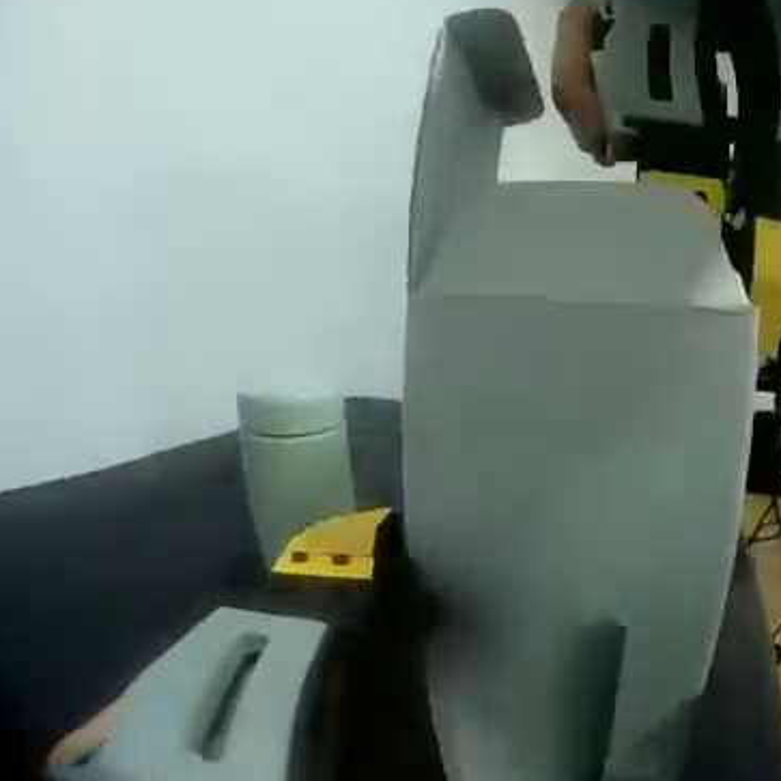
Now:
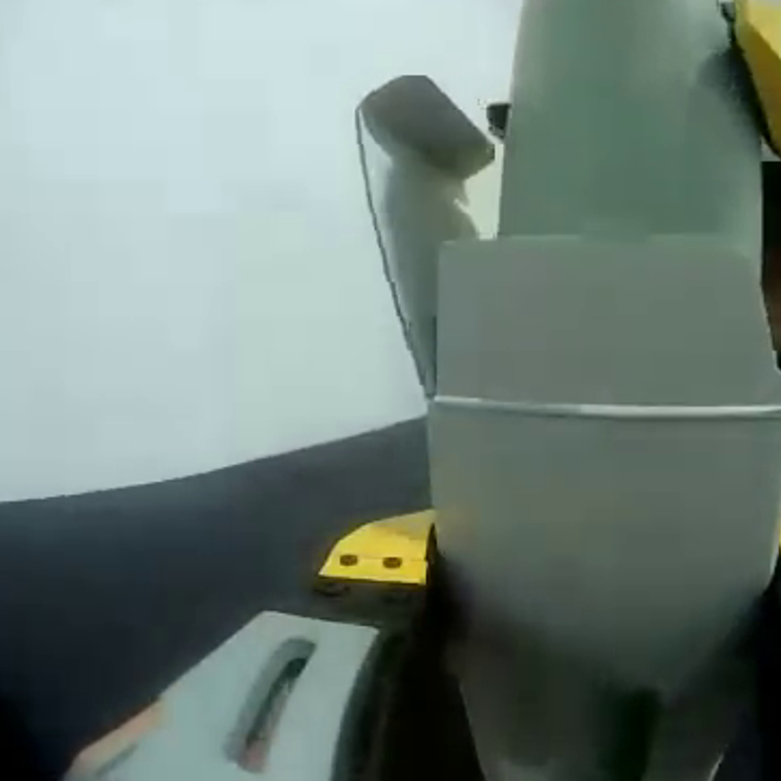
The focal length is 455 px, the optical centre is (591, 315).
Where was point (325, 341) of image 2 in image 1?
[231, 327]
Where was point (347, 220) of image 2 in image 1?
[254, 202]
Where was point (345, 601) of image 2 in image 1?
on the gripper
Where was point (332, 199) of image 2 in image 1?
[238, 181]
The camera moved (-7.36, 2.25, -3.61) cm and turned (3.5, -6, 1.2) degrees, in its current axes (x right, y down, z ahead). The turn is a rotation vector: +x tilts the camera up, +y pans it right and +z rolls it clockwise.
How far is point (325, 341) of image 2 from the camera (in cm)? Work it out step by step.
In image 1: (231, 327)
Lens distortion: too large to triangulate
Depth by eye ~ 59.7 cm
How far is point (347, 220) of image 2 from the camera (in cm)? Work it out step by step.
In image 1: (254, 202)
Lens distortion: too large to triangulate
Depth by eye ~ 63.5 cm
